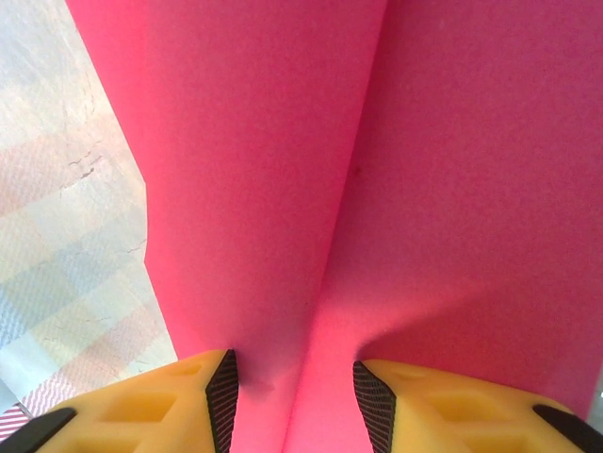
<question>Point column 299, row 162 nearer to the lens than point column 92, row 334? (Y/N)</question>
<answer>Y</answer>
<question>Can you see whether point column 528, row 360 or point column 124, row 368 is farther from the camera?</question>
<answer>point column 124, row 368</answer>
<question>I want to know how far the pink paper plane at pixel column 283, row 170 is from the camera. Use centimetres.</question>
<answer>about 6.7 cm</answer>
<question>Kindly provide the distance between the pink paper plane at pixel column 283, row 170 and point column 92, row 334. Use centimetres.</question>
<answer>about 16.3 cm</answer>
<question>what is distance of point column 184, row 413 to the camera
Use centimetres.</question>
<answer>about 6.1 cm</answer>
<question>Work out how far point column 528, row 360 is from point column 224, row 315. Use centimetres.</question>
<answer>about 6.3 cm</answer>
